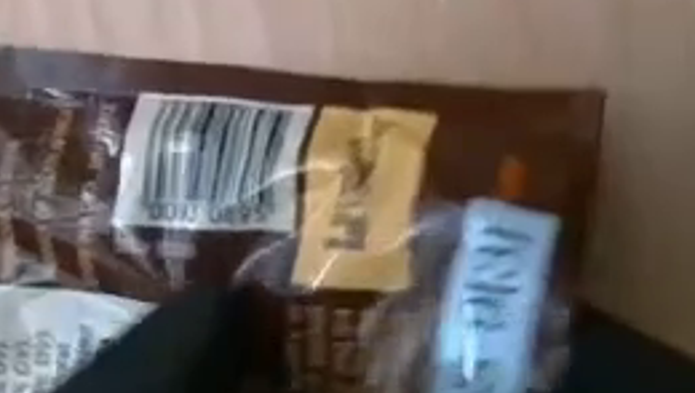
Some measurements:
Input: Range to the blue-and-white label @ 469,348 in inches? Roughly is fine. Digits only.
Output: 4
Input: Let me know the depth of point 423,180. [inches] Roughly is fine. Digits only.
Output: 4
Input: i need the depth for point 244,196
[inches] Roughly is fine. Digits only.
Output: 4
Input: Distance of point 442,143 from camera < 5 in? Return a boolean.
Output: True
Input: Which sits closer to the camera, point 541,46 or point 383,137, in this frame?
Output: point 383,137
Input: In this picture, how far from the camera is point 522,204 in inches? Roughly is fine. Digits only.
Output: 4
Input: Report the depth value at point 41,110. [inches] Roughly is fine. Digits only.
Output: 4
